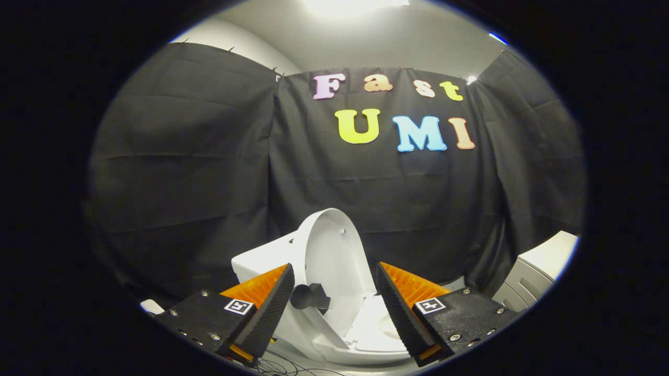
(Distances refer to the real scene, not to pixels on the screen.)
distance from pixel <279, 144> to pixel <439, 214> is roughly 1189 mm
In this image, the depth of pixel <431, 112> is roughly 1020 mm.
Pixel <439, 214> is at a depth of 969 mm.
